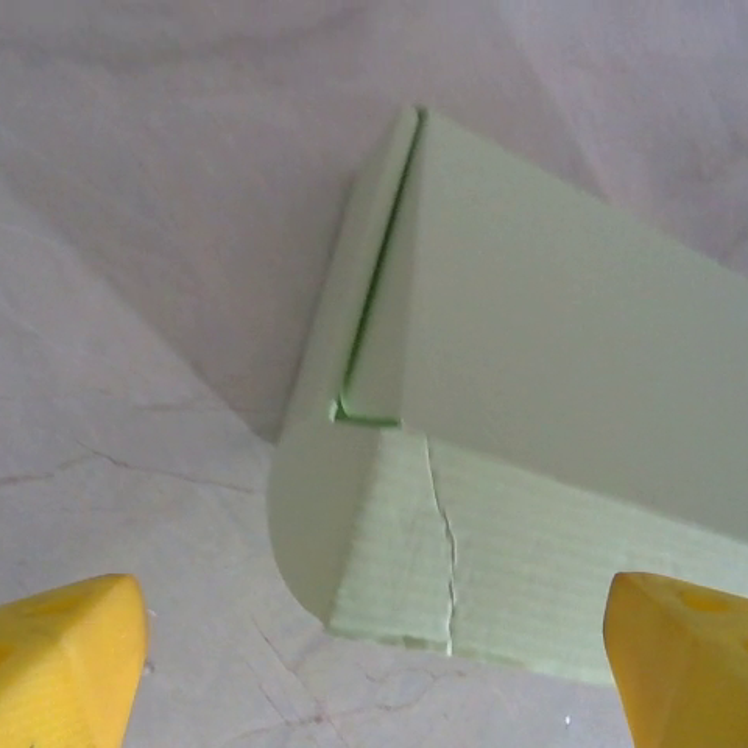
the box at <582, 374> lateral offset from the jaws (meters) = right 0.052
the box at <582, 374> along-axis offset from the jaw tips (meters) = 0.068
the box at <582, 374> vert. offset from the gripper axis, wrist cam (meters) = up 0.006
